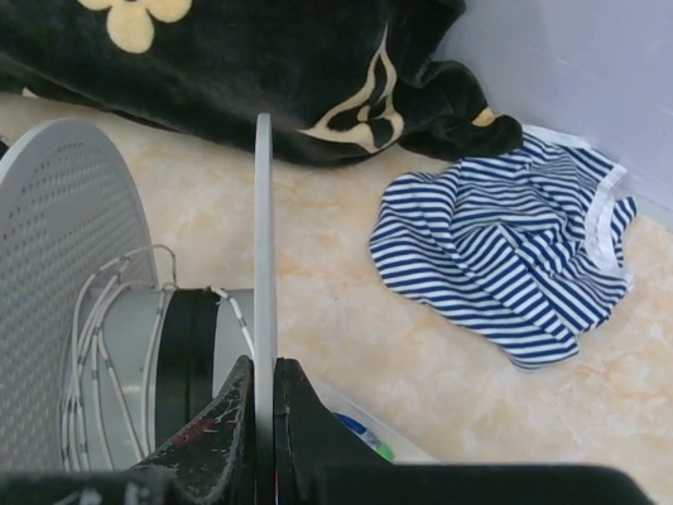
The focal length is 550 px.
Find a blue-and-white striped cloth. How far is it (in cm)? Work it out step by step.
Pixel: (498, 232)
Endpoints: (419, 173), (622, 297)
Size in pixels = sqrt((622 - 419)^2 + (297 - 173)^2) = 238 px
Actual size: about 21.7 cm
Distance = focal length * actual size / size in pixels = 550 * 21.7 / 238 = 50.1 cm
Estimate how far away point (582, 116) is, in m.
0.543
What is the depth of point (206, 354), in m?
0.175
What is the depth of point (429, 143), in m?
0.566
